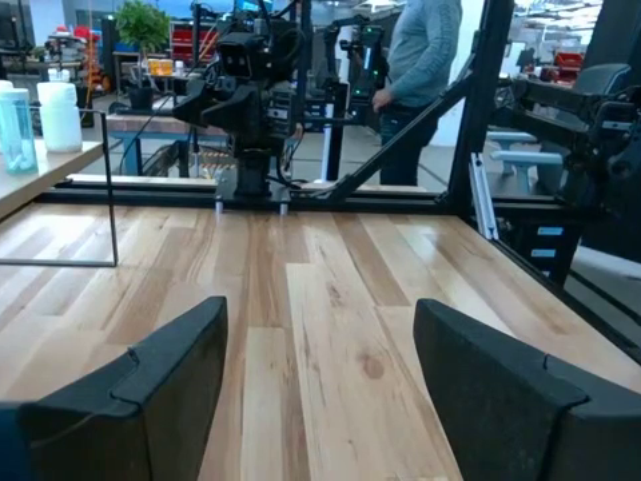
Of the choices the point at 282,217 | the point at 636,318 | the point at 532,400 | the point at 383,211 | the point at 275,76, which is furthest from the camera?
the point at 636,318

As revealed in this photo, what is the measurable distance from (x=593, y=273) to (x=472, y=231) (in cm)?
248.4

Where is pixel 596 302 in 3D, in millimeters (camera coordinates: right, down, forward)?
(1441, 326, 2355)

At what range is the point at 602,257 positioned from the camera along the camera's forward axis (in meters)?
2.98

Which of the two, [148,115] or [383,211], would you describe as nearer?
[383,211]

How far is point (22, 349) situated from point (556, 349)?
1.583 feet

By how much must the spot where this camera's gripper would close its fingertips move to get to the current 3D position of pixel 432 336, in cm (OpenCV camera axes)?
(2.2, 0.1, -1.2)

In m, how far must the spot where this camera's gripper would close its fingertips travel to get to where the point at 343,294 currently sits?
0.38

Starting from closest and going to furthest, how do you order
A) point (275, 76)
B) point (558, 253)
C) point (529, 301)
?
point (529, 301) < point (275, 76) < point (558, 253)

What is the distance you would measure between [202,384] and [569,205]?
870 mm

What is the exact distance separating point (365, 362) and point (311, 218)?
363 millimetres

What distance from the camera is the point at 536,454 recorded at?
66mm

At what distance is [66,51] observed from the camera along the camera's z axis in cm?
457.3

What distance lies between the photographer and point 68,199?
685 millimetres

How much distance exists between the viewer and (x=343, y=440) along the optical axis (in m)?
0.30

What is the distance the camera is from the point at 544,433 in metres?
0.07

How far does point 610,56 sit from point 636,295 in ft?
4.68

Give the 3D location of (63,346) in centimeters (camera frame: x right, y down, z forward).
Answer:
(-22.2, 9.2, 35.7)

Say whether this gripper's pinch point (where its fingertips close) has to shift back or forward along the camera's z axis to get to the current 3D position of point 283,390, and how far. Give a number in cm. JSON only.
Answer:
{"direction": "forward", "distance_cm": 22.7}

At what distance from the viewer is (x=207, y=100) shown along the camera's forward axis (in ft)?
1.98

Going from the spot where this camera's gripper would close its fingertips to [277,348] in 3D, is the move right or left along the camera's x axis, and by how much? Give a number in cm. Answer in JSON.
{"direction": "left", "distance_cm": 4.2}

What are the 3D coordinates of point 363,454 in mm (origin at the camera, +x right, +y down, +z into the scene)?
(28, 143, 289)

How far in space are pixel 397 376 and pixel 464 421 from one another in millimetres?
293

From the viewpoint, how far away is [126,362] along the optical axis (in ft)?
0.22

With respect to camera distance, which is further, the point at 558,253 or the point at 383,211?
the point at 558,253

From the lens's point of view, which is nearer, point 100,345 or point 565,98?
point 100,345

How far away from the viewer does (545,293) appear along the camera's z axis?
20.91 inches
